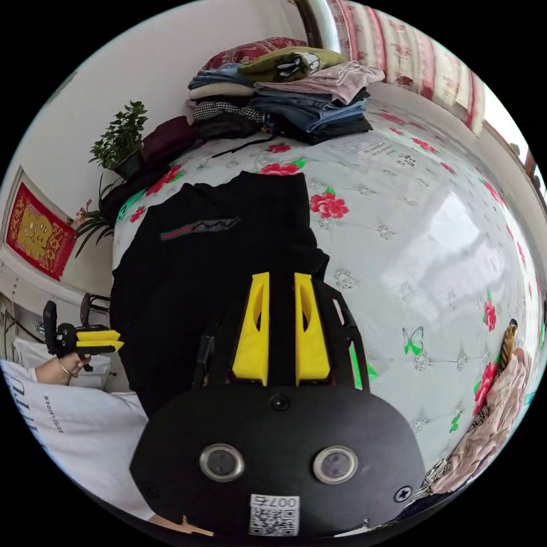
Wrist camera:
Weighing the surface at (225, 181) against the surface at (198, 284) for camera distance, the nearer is the surface at (198, 284).
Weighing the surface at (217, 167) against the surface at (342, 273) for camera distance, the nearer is the surface at (342, 273).
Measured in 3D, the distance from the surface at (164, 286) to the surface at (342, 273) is 0.322 m.
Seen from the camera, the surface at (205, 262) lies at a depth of 0.276 m.
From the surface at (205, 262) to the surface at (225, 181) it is 0.266 m.
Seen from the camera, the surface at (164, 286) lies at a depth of 0.266 m.
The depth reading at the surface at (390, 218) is 0.262 m.
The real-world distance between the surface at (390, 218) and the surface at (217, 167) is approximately 0.515 m.
